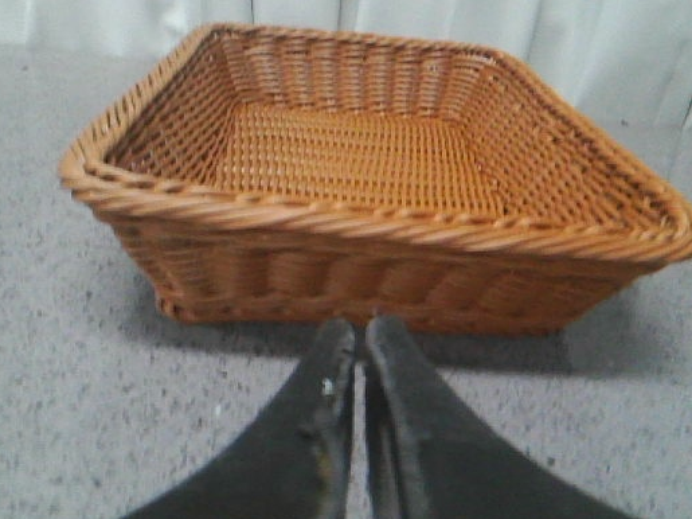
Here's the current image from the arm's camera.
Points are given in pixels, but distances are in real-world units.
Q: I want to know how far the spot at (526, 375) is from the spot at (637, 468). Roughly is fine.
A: 5 cm.
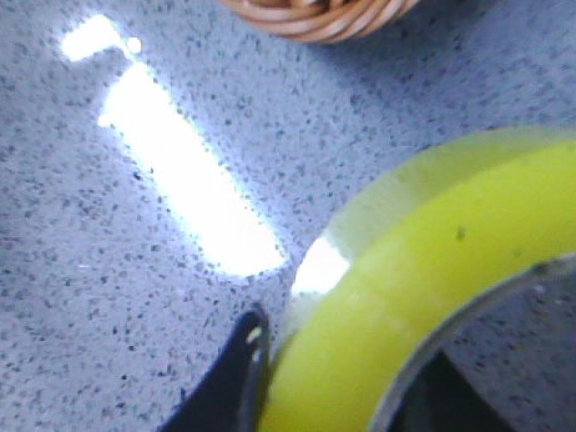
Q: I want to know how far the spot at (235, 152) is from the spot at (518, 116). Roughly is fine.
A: 9 cm.
